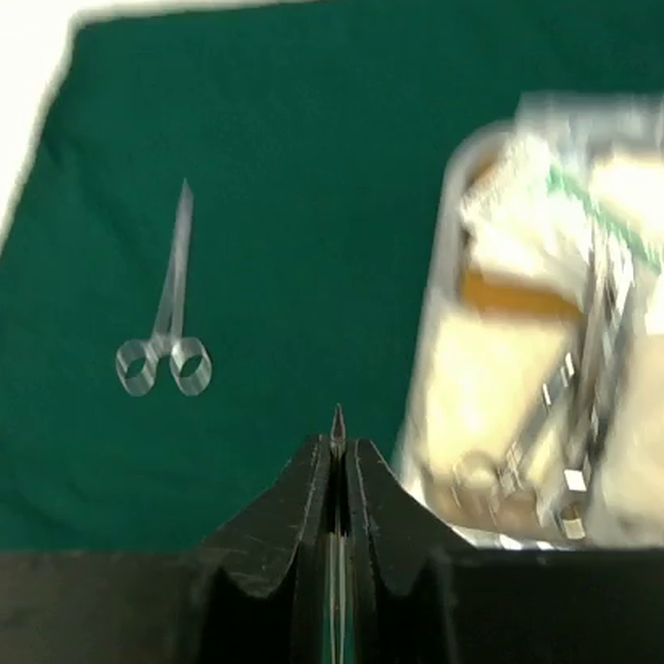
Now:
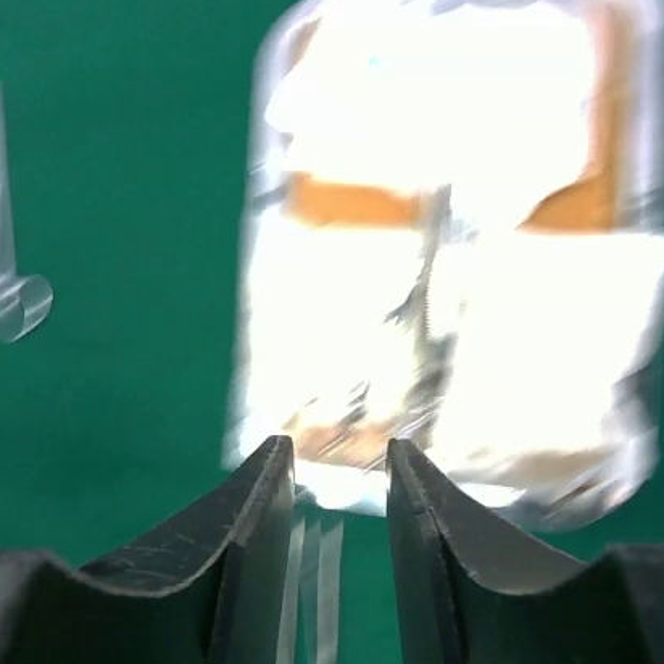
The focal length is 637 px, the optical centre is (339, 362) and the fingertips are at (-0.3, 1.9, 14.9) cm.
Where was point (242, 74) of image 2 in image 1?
[432, 188]
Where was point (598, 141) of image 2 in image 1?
out of view
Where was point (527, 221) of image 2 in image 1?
out of view
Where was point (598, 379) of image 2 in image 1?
out of view
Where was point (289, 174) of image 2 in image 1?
[464, 269]
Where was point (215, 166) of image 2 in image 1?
[399, 260]
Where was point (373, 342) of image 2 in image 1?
[530, 418]
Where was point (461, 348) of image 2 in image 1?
[615, 428]
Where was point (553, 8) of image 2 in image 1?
out of view
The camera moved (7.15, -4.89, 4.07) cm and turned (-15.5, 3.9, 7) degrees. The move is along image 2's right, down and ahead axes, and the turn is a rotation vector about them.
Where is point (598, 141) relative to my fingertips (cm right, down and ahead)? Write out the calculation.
Same point in image 1: out of view, so can't triangulate
Depth by eye ≈ 27.8 cm
Right of the camera ≈ 11.4 cm
Down from the camera ≈ -9.8 cm
From the fingertips = (right, down, depth) - fingertips = (11.4, -9.8, 27.8) - (-0.3, 1.9, 14.9) = (11.7, -11.7, 12.9) cm
Between the fingers? no
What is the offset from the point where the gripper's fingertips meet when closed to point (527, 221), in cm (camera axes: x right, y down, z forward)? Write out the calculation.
Same point in image 1: out of view, so can't triangulate
Depth by eye ≈ 28.9 cm
Right of the camera = (x - centre x) × depth / focal length = (527 - 339) × 28.9 / 637 = 8.5 cm
Down from the camera = (y - centre y) × depth / focal length = (221 - 362) × 28.9 / 637 = -6.4 cm
From the fingertips = (right, down, depth) - fingertips = (8.5, -6.4, 28.9) - (-0.3, 1.9, 14.9) = (8.8, -8.3, 14.0) cm
Between the fingers? no
